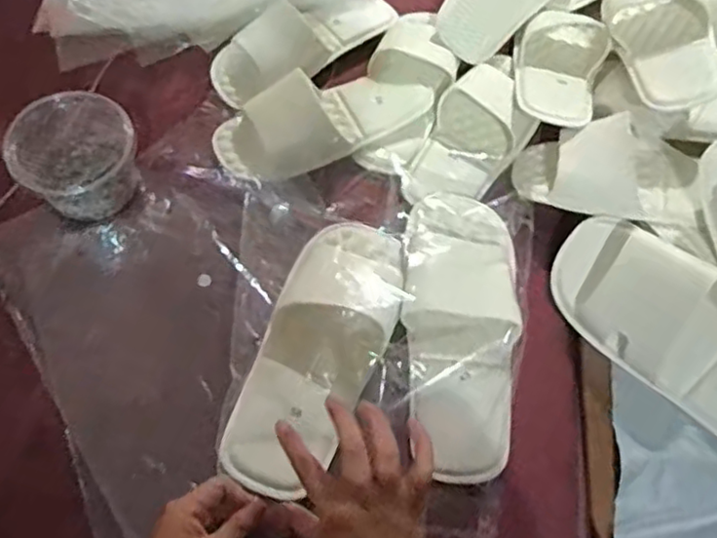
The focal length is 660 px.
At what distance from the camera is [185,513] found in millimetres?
496

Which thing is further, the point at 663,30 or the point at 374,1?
the point at 374,1

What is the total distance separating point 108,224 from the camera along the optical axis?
658 millimetres

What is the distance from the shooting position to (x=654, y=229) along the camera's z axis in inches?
25.02

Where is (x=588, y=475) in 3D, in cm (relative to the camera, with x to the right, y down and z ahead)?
(20.2, 18.0, 57.8)

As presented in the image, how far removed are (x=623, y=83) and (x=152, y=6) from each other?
0.520 m

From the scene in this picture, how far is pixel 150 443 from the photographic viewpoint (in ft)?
1.864

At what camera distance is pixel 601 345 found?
61.6 centimetres

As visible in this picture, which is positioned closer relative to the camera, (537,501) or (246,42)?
(537,501)

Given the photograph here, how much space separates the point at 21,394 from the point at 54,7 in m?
0.436

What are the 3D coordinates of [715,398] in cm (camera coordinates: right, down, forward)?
(31.8, 11.5, 58.9)

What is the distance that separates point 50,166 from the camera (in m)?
0.632

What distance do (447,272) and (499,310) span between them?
2.32 inches

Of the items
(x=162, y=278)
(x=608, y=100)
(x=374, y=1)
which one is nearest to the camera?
(x=162, y=278)

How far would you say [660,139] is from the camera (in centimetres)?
68.2

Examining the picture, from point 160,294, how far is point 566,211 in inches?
15.80

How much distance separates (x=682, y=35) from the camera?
27.12 inches

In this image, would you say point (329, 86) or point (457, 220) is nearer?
point (457, 220)

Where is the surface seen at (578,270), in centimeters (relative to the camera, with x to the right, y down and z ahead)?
(21.1, 0.1, 63.6)

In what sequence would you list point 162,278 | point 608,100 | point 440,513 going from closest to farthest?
point 440,513 < point 162,278 < point 608,100

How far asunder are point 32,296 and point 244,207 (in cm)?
21.4

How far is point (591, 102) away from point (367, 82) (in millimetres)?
239

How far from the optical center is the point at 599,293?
613 mm
